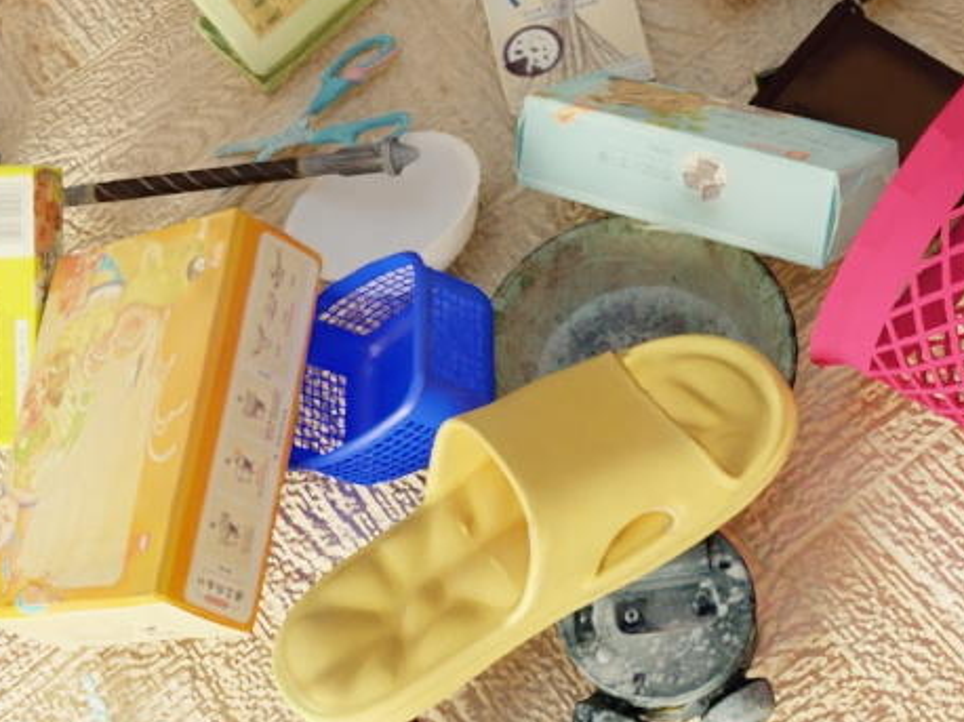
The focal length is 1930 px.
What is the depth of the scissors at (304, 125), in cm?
106.2
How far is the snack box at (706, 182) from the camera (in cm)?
94.9
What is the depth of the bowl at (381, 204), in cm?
100.9
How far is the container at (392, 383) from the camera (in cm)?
94.1
